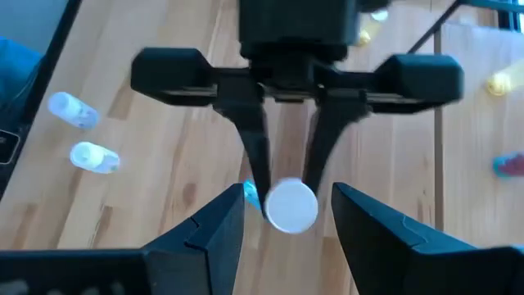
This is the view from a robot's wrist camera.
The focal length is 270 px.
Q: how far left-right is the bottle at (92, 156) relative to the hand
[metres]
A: It comes to 0.225 metres to the left.
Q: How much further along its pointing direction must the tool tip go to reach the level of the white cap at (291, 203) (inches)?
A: About 0.8 inches.
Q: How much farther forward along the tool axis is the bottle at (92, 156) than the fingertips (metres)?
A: Around 0.200 metres to go.
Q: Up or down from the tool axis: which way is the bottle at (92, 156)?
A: Move the gripper down.
